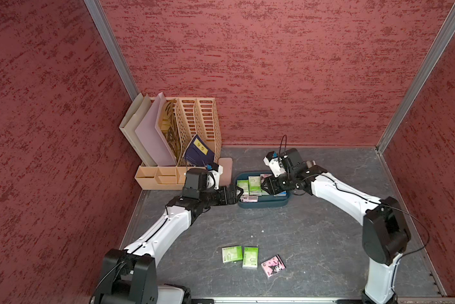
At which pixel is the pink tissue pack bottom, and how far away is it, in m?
(275, 264), 0.828 m
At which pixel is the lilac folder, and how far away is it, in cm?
(147, 131), 92.0 cm
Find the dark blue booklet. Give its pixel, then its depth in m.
(197, 152), 1.068 m
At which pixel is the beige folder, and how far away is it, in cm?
(132, 119), 90.6 cm
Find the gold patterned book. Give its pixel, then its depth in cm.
(167, 126), 101.8 cm
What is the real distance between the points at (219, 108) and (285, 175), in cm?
50.9
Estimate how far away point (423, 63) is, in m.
0.915
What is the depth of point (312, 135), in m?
1.216
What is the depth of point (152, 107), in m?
0.951
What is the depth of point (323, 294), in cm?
79.3
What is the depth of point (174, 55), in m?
0.898
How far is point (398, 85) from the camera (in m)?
0.997
